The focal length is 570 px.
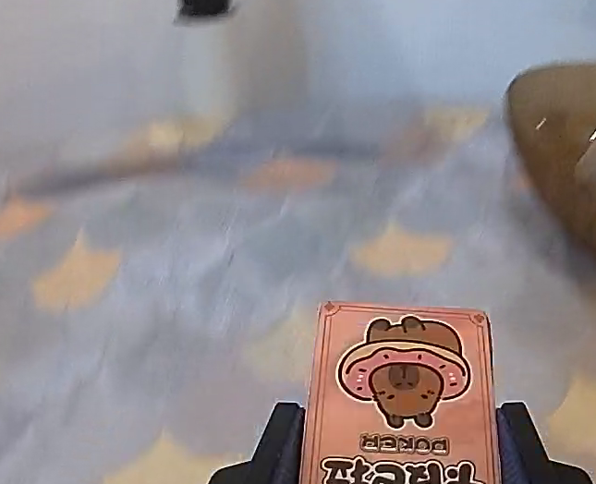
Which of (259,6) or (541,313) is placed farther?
(259,6)

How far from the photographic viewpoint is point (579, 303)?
27.7 centimetres

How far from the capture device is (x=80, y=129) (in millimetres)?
436

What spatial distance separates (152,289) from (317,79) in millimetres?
234

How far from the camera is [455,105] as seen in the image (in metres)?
0.463

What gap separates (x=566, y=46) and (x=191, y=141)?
32.8 centimetres

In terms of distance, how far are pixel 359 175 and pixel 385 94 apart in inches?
4.97

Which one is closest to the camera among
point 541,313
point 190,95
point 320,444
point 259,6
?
point 320,444

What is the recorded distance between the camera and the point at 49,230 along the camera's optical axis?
333 millimetres

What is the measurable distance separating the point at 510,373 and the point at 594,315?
0.067 meters

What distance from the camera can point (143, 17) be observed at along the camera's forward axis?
0.392m

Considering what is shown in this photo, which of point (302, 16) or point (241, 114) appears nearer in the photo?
point (241, 114)

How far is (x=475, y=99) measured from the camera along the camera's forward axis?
18.17 inches

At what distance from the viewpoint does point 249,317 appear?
28.1 centimetres

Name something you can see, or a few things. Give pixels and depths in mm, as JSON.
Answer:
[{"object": "pink card box", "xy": [402, 431], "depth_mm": 106}, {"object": "patterned tablecloth", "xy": [31, 356], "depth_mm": 264}]

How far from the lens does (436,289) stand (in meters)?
0.293

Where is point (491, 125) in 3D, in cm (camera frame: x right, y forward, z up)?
(14.3, 40.4, 9.0)

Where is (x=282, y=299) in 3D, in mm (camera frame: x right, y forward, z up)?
(-8, 291, -29)
